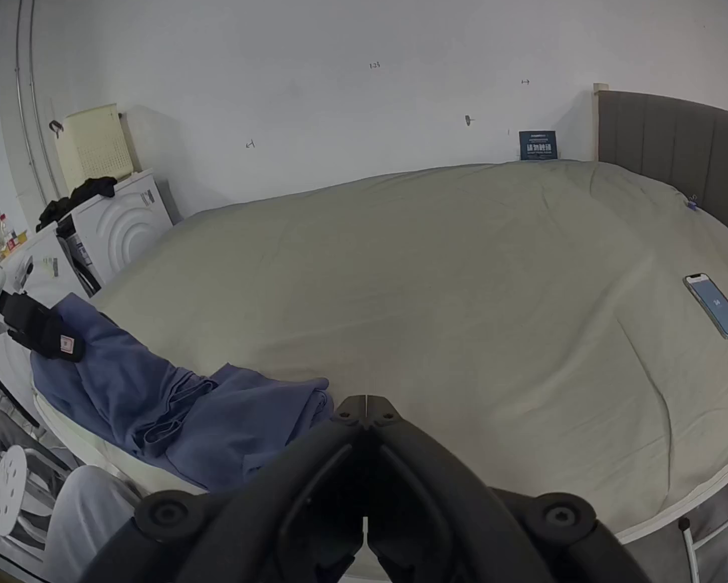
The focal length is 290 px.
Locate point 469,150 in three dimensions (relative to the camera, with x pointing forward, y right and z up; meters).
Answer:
(1.043, 0.441, 0.588)

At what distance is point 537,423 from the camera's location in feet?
0.73

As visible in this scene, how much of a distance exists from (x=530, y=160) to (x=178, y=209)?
185.8cm

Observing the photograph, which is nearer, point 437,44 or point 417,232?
point 417,232

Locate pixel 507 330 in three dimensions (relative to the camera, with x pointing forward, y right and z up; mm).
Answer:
(326, 178, -50)

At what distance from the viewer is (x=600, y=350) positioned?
0.26 metres

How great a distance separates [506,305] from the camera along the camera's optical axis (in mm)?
360

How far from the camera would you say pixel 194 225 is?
1.10m

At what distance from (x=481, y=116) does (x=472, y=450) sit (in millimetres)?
1182

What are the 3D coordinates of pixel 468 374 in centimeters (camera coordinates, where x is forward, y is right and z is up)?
(29.2, 11.4, -9.2)

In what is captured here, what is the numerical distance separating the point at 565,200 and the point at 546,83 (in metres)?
0.71

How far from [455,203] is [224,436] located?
2.223ft

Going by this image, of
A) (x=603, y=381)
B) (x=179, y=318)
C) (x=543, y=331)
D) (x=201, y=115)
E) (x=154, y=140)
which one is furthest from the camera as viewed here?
(x=154, y=140)

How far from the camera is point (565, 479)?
0.17m

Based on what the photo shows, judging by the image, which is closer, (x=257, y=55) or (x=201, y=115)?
(x=257, y=55)

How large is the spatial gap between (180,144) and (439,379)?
1638 mm

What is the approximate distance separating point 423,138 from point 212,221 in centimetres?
95.4

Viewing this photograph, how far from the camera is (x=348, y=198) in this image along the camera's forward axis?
0.89m

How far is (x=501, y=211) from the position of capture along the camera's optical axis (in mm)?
590

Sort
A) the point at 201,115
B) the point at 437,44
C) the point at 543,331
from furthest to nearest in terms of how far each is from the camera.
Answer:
the point at 201,115, the point at 437,44, the point at 543,331

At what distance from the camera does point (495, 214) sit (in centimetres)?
58.4

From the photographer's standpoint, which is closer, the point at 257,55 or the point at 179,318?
the point at 179,318

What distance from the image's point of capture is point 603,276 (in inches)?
13.54
